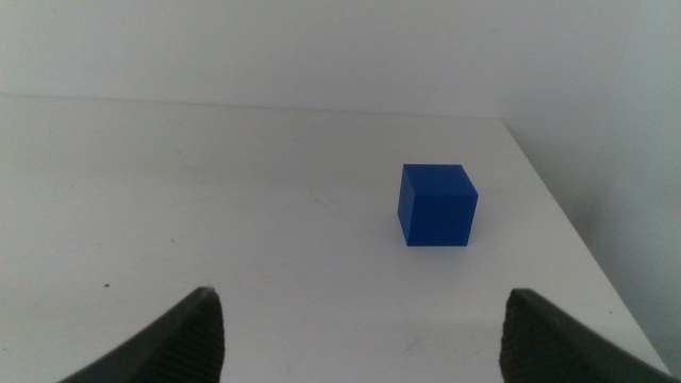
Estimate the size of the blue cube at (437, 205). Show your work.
True span ≈ 6.8 cm
Opposite edges: (437, 165), (437, 245)
Apparent span = 245 − 165 = 80 px
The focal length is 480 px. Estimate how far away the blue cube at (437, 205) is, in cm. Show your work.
Distance from the camera = focal length × true span ÷ apparent span = 480 × 6.8 ÷ 80 = 40.8 cm
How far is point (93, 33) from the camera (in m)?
0.613
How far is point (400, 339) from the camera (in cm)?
32.3
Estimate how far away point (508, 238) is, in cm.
42.9
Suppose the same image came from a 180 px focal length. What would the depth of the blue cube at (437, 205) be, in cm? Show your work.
Distance from the camera = focal length × true span ÷ apparent span = 180 × 6.8 ÷ 80 = 15.3 cm
